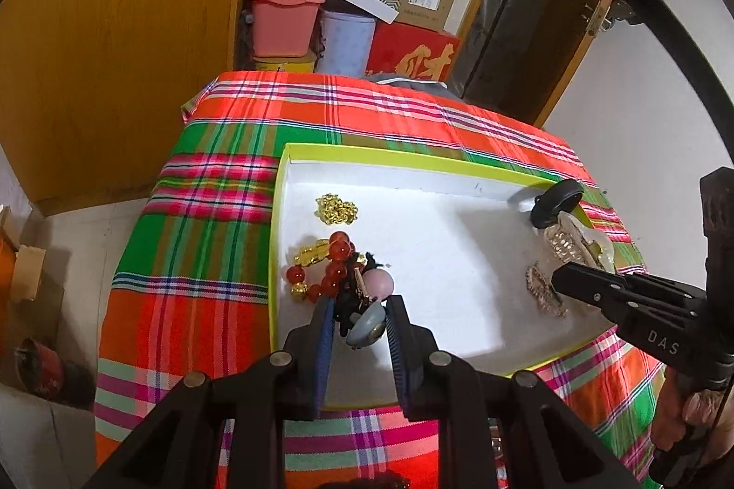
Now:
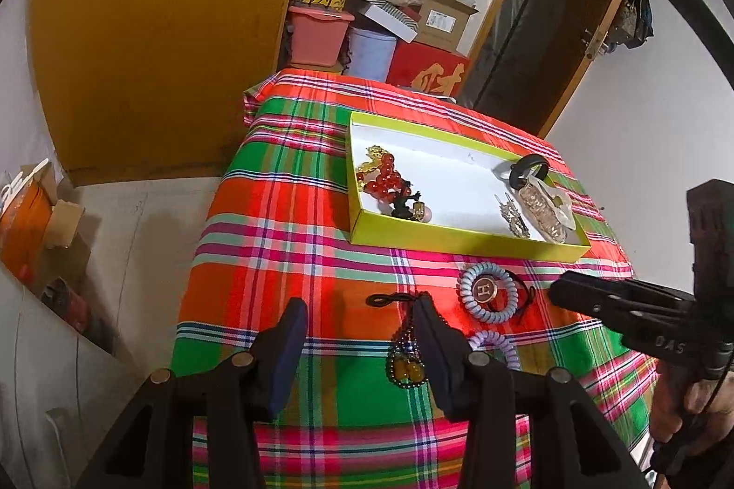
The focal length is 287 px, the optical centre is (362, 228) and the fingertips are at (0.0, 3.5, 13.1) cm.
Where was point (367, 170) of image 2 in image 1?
[308, 261]
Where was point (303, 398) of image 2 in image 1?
out of view
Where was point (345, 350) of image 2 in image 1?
out of view
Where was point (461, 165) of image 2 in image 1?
[463, 201]
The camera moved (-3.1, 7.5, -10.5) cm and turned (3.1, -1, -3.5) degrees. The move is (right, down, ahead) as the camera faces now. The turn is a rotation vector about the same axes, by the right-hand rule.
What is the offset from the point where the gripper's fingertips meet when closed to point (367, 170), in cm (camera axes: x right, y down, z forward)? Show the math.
Same point in image 1: (308, 261)
Lens distortion: small
Corrected for the turn = (308, 261) rotated by (-3.1, 1, 3.5) degrees = (310, 273)
Disparity in y = 273 - 170 = 103 px
Pixels from centre = 273 - 228 = 45 px
Depth = (focal length * move down - pixels from centre * move ahead) / disparity = (287 * 7.5 - 45 * (-10.5)) / 103 = (2152.5 - (-472.5)) / 103 = 2625 / 103 = 25.5 cm
Right of the camera: about 0.5 cm
Down from the camera: about -5.3 cm
Offset = (right, down, depth) - fingertips = (0.5, -5.3, 25.5) - (0.0, 3.5, 13.1) = (0.5, -8.8, 12.4) cm
Between the fingers? no
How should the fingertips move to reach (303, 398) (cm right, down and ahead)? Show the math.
Same point in image 1: out of view, so can't triangulate
Depth by eye: about 13.3 cm
Right of the camera: about -3.2 cm
Down from the camera: about 9.1 cm
Offset = (right, down, depth) - fingertips = (-3.2, 9.1, 13.3) - (0.0, 3.5, 13.1) = (-3.2, 5.6, 0.2) cm
Between the fingers? no
